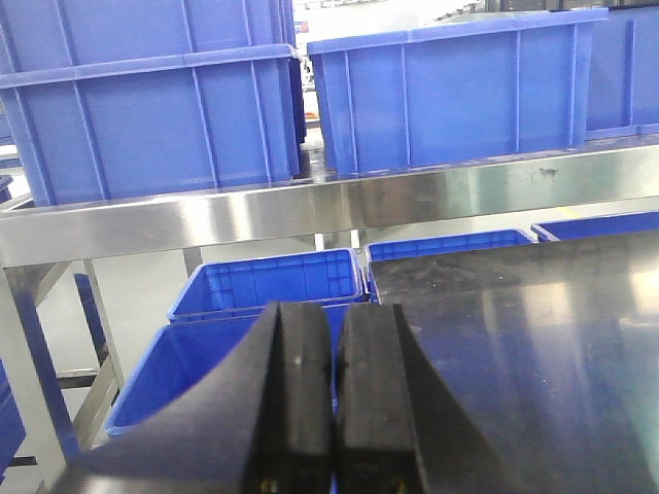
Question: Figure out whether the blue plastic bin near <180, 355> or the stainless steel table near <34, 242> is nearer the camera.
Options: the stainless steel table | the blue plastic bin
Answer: the stainless steel table

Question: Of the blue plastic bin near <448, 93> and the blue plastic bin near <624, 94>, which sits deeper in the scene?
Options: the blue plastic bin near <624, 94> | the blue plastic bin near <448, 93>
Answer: the blue plastic bin near <624, 94>

